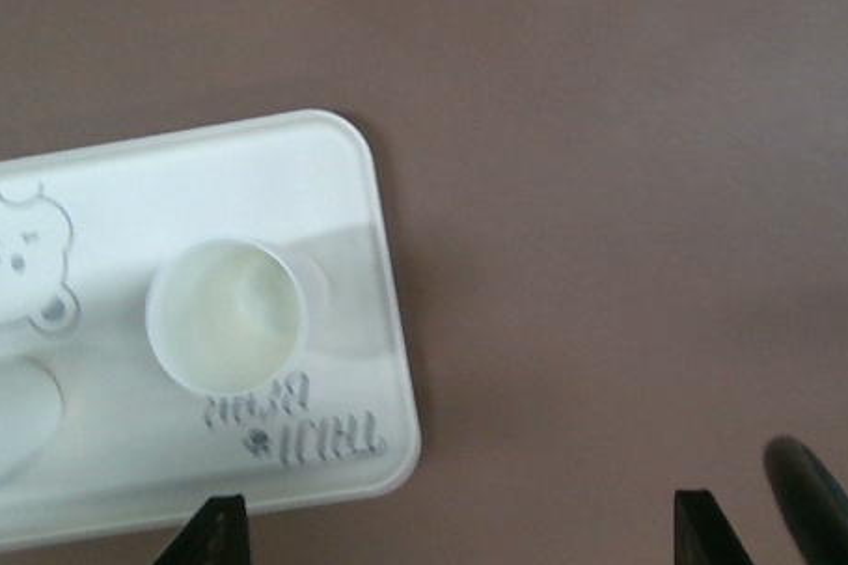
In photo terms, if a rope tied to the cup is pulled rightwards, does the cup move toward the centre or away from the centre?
Toward the centre

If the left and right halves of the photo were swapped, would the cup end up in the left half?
No

